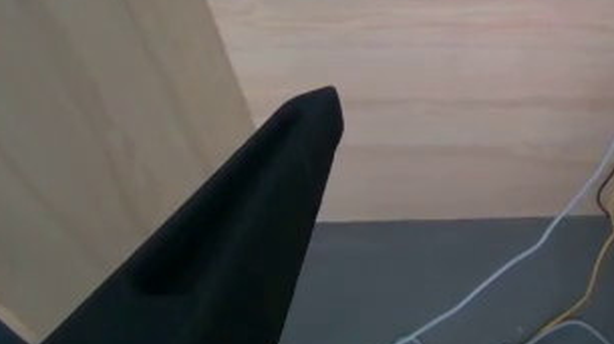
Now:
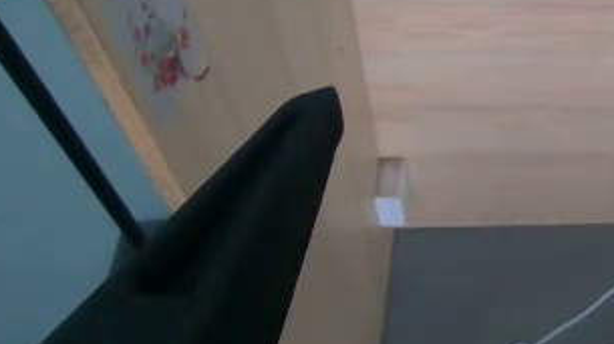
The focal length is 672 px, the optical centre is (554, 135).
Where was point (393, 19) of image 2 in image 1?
[247, 12]
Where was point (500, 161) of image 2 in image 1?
[386, 155]
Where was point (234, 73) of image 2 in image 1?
out of view
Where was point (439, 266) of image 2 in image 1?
[335, 259]
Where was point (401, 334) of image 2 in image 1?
[288, 326]
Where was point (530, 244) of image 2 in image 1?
[428, 238]
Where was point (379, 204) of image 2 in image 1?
hidden
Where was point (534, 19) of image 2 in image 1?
[388, 11]
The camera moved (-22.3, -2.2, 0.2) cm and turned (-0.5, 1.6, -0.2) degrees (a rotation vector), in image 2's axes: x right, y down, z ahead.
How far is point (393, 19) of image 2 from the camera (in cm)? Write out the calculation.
Match in image 1: (247, 12)
Lens distortion: small
Without the rotation = (247, 12) rotated by (0.5, -1.6, 0.2) degrees = (224, 3)
Shift in x = 224 - 393 = -169 px
Pixels from centre = 224 - 554 = -330 px
Depth = (focal length * move right - pixels from centre * move ahead) / shift = (672 * (-22.3) - (-330) * 0.2) / (-169) = (-14985.6 - (-66)) / (-169) = -14919.6 / (-169) = 88.3 cm
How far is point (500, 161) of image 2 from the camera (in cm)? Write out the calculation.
Match in image 1: (386, 155)
Lens distortion: small
Without the rotation = (386, 155) rotated by (0.5, -1.6, 0.2) degrees = (366, 149)
Shift in x = 366 - 500 = -134 px
Pixels from centre = 366 - 554 = -188 px
Depth = (focal length * move right - pixels from centre * move ahead) / shift = (672 * (-22.3) - (-188) * 0.2) / (-134) = (-14985.6 - (-37.6)) / (-134) = -14948 / (-134) = 111.6 cm
